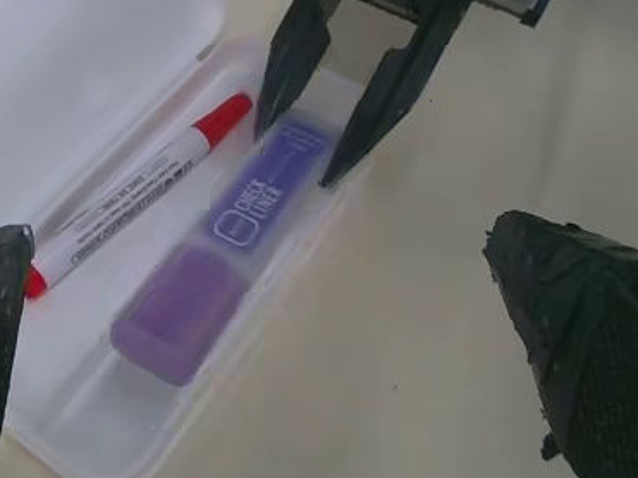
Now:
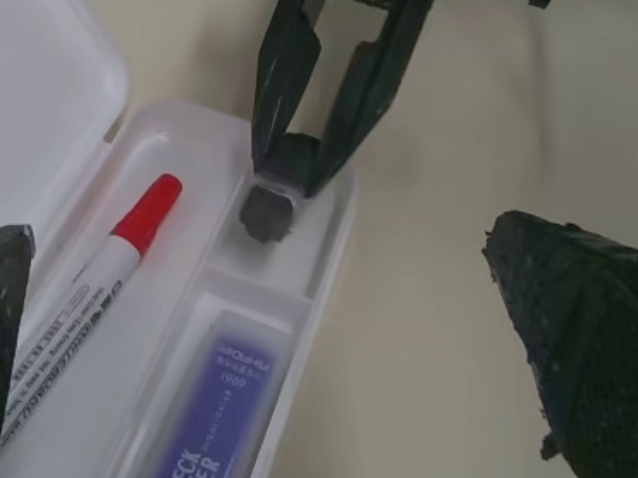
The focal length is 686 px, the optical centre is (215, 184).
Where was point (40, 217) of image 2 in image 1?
[141, 105]
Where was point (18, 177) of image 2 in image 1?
[129, 72]
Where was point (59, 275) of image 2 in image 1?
[146, 150]
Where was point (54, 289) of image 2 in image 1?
[141, 159]
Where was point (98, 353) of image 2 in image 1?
[164, 207]
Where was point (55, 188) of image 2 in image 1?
[156, 87]
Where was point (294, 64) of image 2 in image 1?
moved
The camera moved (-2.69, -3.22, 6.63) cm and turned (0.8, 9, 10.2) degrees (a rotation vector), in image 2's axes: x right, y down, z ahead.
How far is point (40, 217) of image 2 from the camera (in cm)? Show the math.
Match in image 1: (141, 105)
Lens distortion: small
Without the rotation = (141, 105) rotated by (-0.8, -9, -10.2) degrees = (17, 137)
Disparity in y = 137 - 217 = -80 px
Pixels from centre = 137 - 184 = -47 px
Depth = (focal length × move down - pixels from centre × move ahead) / disparity = (686 × (-3.22) - (-47) × 6.63) / (-80) = (-2208.92 - (-311.61)) / (-80) = -1897.31 / (-80) = 23.7 cm
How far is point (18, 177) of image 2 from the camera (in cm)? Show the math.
Match in image 1: (129, 72)
Lens distortion: small
Without the rotation = (129, 72) rotated by (-0.8, -9, -10.2) degrees = (-1, 105)
Disparity in y = 105 - 177 = -72 px
Pixels from centre = 105 - 184 = -79 px
Depth = (focal length × move down - pixels from centre × move ahead) / disparity = (686 × (-3.22) - (-79) × 6.63) / (-72) = (-2208.92 - (-523.77)) / (-72) = -1685.15 / (-72) = 23.4 cm
